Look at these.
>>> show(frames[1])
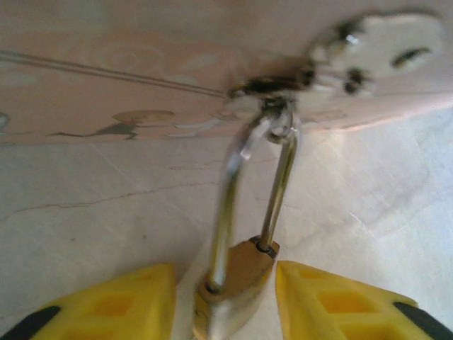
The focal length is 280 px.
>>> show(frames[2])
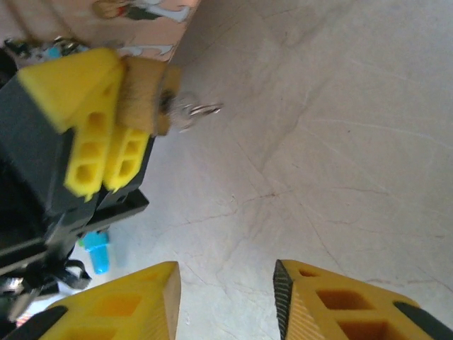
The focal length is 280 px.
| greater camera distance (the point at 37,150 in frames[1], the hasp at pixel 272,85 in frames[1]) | the point at 37,150 in frames[1] |
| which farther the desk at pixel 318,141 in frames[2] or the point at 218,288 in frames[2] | the point at 218,288 in frames[2] |
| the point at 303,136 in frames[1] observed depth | 138mm |
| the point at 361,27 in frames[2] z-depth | 120mm |
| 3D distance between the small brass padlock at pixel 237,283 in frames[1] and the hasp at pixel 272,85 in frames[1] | 56mm |
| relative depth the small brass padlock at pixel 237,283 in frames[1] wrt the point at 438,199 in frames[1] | -126mm |
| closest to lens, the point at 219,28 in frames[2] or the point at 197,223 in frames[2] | the point at 219,28 in frames[2] |
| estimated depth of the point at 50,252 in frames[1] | 79mm |
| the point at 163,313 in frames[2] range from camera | 71mm |
